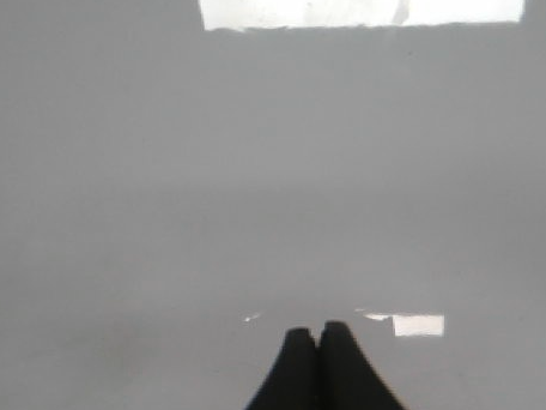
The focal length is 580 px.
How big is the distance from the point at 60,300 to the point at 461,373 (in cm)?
21.2

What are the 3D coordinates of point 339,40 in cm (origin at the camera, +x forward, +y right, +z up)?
(31.4, 3.6, 8.8)

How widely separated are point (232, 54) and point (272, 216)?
0.089 meters

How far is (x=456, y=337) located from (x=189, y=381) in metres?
0.141

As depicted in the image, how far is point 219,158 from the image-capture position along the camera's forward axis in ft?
1.036

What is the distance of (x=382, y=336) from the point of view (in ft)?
0.992

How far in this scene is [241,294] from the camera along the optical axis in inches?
12.19

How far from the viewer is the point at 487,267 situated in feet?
0.986

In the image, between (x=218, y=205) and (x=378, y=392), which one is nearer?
(x=378, y=392)

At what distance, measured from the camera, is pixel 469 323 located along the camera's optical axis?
29.9 centimetres

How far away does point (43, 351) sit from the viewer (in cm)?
31.5

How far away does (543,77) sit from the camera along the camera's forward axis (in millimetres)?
304

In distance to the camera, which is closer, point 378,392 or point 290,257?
point 378,392

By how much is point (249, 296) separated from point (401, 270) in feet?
0.266

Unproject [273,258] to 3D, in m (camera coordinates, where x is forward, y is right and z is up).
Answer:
(0.310, 0.000, -0.028)

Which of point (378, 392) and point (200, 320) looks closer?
point (378, 392)

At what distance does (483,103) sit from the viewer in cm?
30.6

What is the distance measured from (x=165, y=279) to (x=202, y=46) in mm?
126

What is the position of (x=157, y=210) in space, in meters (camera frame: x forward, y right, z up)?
(0.316, -0.061, -0.003)

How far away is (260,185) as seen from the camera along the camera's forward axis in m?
0.313

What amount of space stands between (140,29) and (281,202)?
0.119 meters
